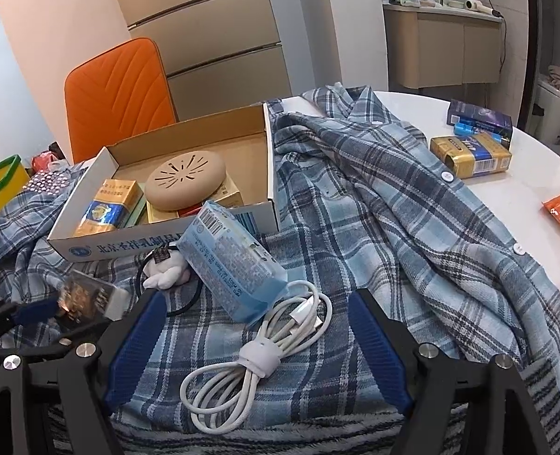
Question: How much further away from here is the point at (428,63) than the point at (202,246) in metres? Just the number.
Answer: 0.887

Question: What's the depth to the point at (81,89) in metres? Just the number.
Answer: 0.547

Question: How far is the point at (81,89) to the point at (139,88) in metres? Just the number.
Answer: 0.202

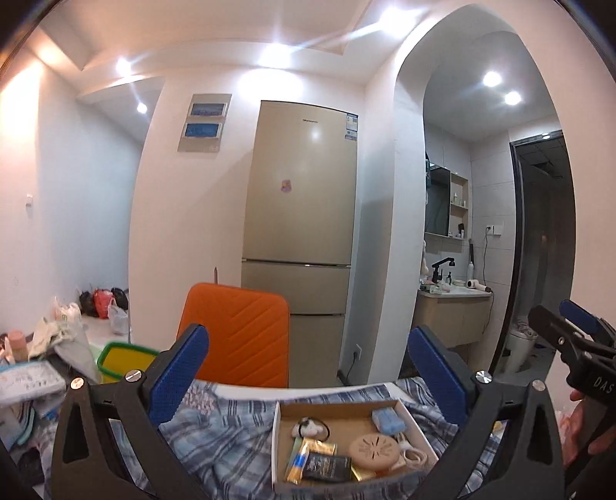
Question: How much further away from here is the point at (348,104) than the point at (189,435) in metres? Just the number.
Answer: 1.343

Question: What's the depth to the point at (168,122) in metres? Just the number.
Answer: 1.333

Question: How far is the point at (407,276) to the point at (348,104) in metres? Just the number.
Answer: 1.390

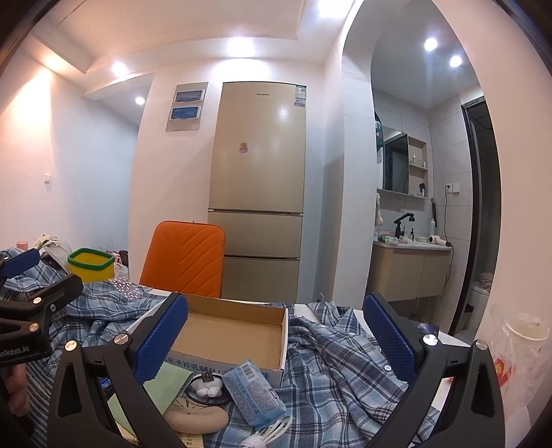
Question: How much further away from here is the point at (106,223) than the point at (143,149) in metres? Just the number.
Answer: 0.961

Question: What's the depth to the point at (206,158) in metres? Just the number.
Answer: 1.561

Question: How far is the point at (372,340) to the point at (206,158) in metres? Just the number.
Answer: 1.644

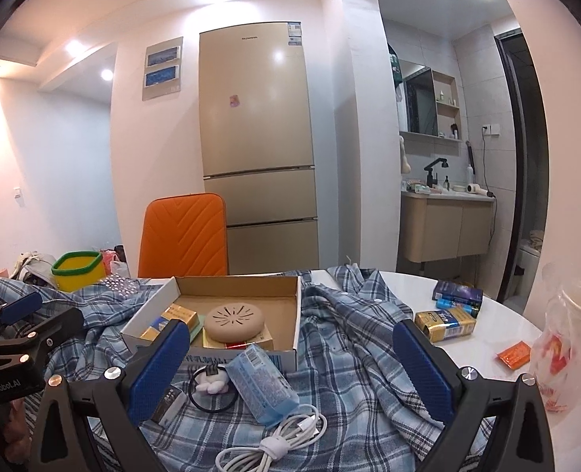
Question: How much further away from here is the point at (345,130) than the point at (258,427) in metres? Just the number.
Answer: 1.164

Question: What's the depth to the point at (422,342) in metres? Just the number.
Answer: 0.077

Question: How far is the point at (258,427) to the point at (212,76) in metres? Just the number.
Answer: 1.260

